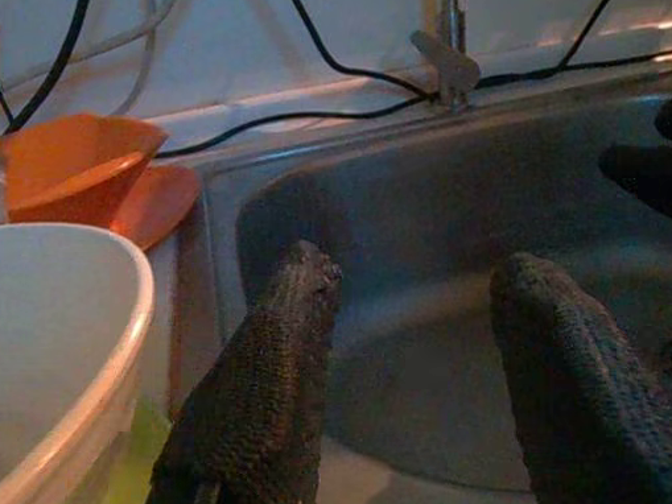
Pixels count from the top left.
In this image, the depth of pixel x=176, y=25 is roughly 450 mm.
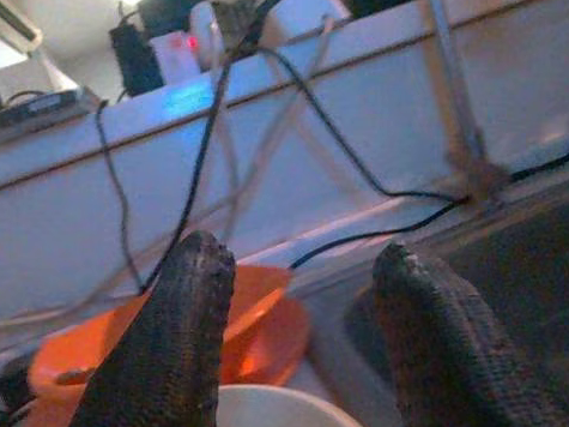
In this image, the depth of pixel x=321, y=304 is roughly 426 mm.
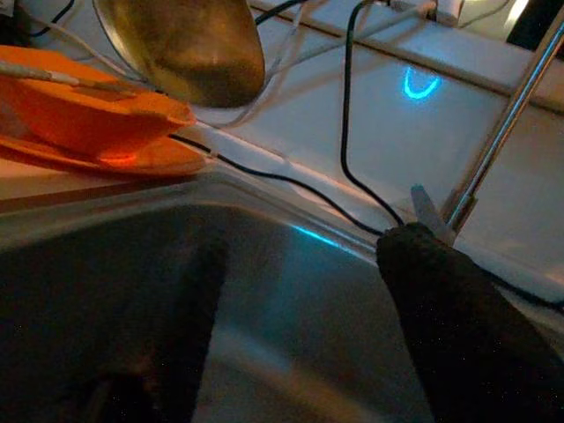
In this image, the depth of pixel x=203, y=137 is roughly 483 mm.
